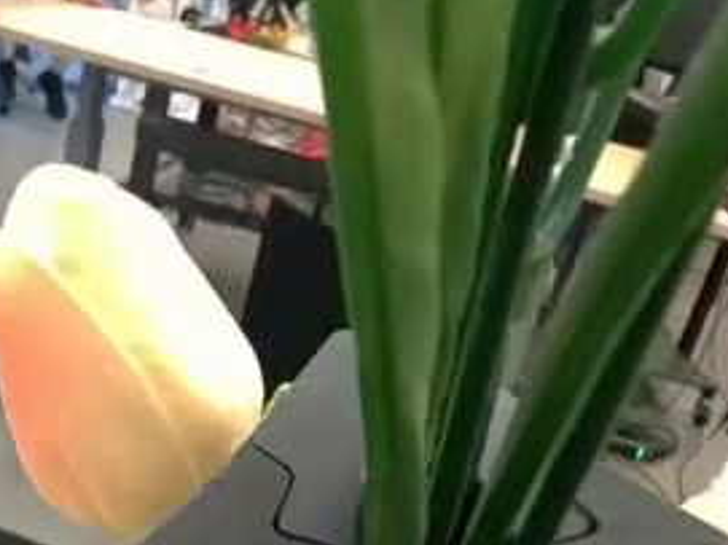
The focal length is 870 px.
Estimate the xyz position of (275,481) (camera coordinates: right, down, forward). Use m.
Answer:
(-0.007, 0.016, 0.068)

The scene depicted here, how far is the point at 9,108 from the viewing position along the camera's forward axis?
4246 mm

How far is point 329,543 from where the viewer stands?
0.197 feet

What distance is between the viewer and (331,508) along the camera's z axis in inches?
2.55

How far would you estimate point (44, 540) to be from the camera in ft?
5.468

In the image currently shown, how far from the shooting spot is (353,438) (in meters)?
0.076

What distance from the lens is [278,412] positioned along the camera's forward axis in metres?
0.081

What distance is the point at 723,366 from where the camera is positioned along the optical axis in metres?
3.268

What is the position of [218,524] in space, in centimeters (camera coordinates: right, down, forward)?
(-1.0, 1.8, 6.2)

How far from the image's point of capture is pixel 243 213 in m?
2.932

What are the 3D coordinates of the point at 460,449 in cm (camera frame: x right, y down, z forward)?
(0.8, 1.5, 7.6)

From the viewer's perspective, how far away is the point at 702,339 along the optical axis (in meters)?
3.359
